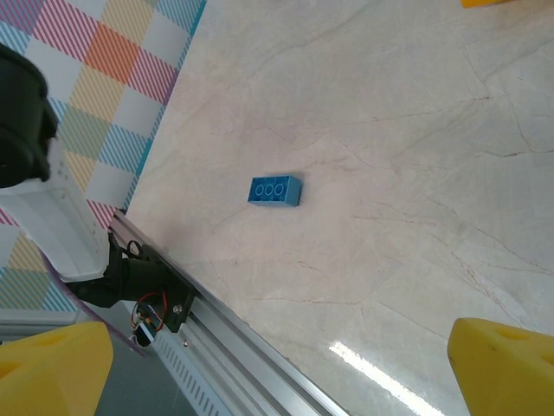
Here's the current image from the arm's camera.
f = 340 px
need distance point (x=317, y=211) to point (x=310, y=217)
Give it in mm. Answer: ~11 mm
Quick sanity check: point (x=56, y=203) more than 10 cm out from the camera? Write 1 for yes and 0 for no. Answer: 1
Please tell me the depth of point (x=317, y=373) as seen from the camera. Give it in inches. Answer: Its depth is about 12.2 in.
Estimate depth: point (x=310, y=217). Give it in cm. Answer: I'd estimate 36.5 cm.
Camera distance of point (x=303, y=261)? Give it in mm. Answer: Its depth is about 356 mm.
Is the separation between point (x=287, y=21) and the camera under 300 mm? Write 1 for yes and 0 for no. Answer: 0
